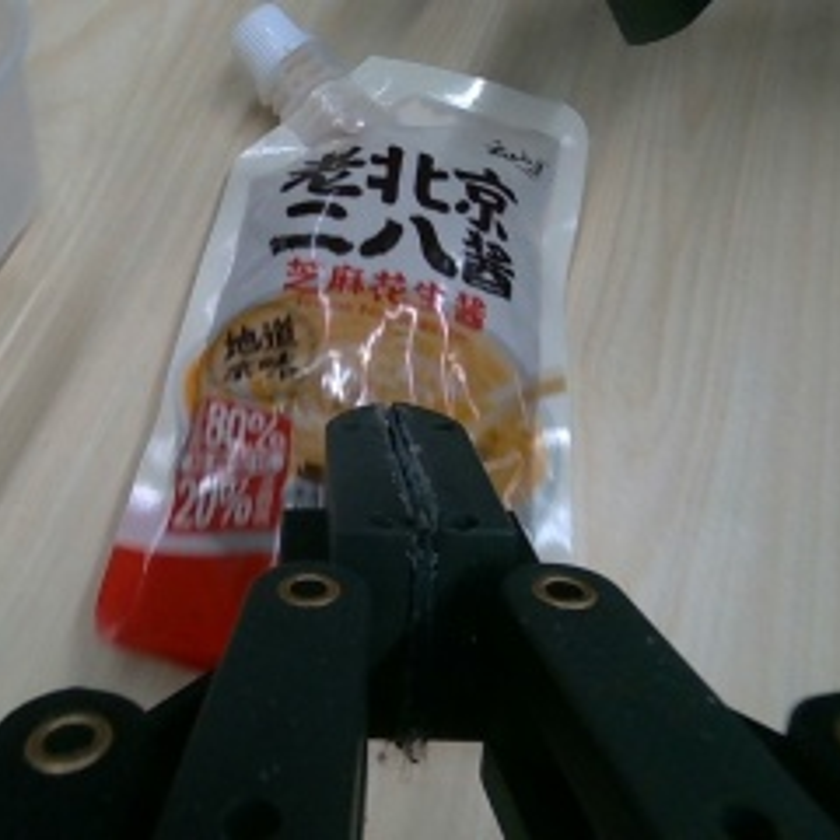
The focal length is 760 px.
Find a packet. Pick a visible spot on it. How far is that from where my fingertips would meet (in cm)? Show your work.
Where the fingertips would meet: at (387, 470), depth ≈ 11.4 cm
Packet: at (386, 264), depth ≈ 17.0 cm
Forward = object depth - fingertip depth = 17.0 - 11.4 = 5.6 cm
Right of the fingertips ≈ 0.5 cm
Down from the fingertips ≈ -4.2 cm
Total distance = √(forward² + right² + down²) = √(5.6² + 0.5² + (-4.2)²) = 7.0 cm
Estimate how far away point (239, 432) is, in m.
0.15
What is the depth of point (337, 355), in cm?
16.0
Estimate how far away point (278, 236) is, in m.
0.17
